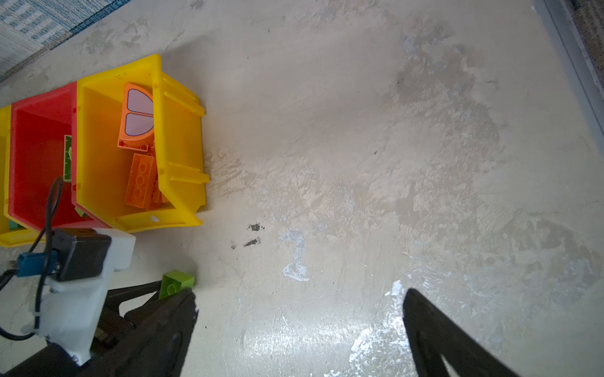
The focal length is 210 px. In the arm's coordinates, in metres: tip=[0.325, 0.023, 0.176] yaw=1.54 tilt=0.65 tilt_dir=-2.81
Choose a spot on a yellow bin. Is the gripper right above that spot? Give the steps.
Yellow bin: at (103, 162)
Where the gripper would land: (331, 250)
Offset right in the picture ~ -0.270 m
Offset up in the picture ~ 0.099 m
Picture right, in the arm's axes = (cos(yaw), sin(yaw)) = (cos(1.54), sin(1.54)) = (0.031, 1.000)
Picture up, in the arm's axes = (-sin(yaw), cos(yaw)) = (-1.000, 0.031)
Move = offset right * picture right + offset up * picture up = -0.270 * (0.031, 1.000) + 0.099 * (-1.000, 0.031) = (-0.107, -0.267) m
Target = tip + move = (0.325, 0.023) + (-0.107, -0.267) = (0.218, -0.244) m
Length of the move = sqrt((-0.107)**2 + (-0.267)**2) = 0.288 m
Lined up (within 0.02 m)? 0.288 >= 0.02, so no
